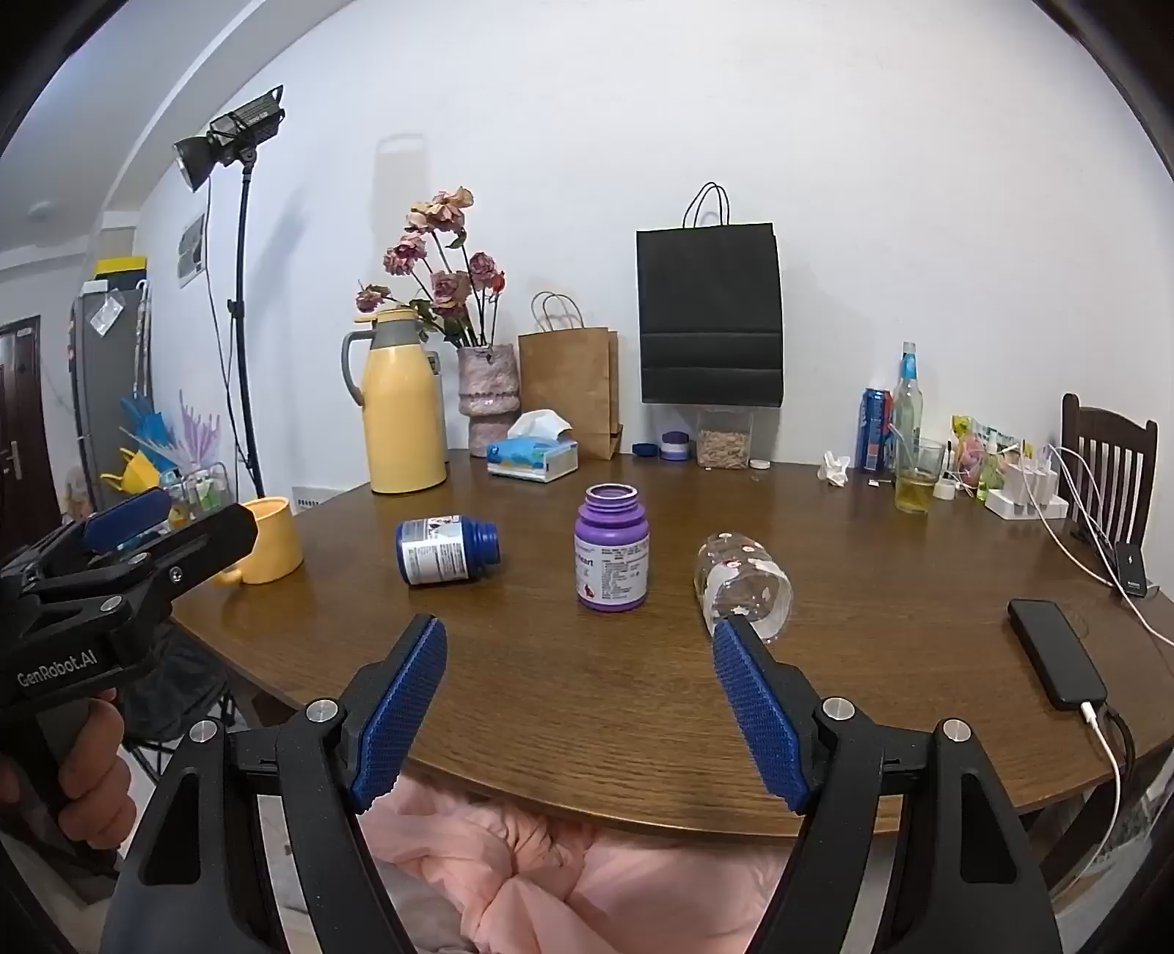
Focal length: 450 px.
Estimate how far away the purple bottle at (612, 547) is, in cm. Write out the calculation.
Actual size ≈ 6.0 cm
Edge pixels: (575, 547), (649, 547)
Size in the image = 649 - 575 = 74 px
Depth = focal length * actual size / size in the image = 450 * 6.0 / 74 = 36.5 cm
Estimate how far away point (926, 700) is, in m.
0.223
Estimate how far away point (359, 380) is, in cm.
113.9
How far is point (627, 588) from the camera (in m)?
0.369
